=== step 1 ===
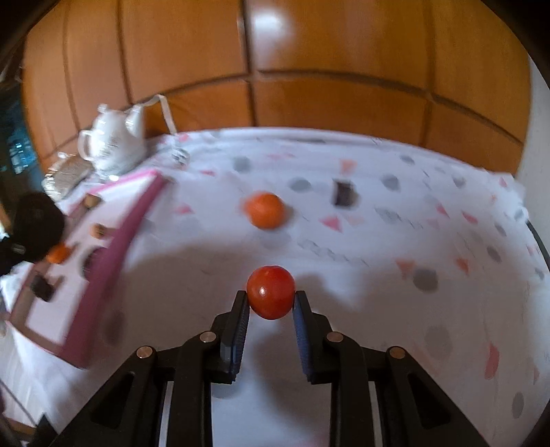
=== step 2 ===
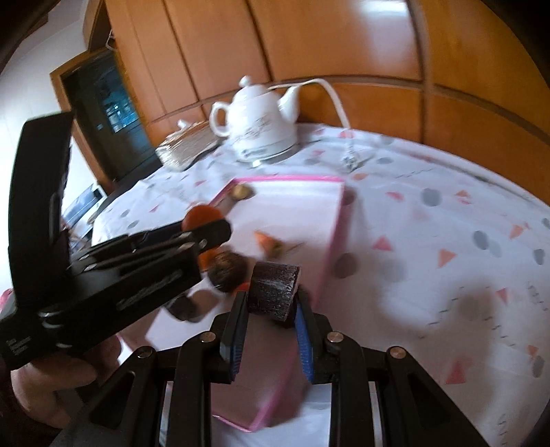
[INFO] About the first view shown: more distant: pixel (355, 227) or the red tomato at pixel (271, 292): pixel (355, 227)
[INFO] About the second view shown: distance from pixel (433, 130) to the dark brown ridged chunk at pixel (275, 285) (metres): 0.44
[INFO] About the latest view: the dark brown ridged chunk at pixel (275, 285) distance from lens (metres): 0.11
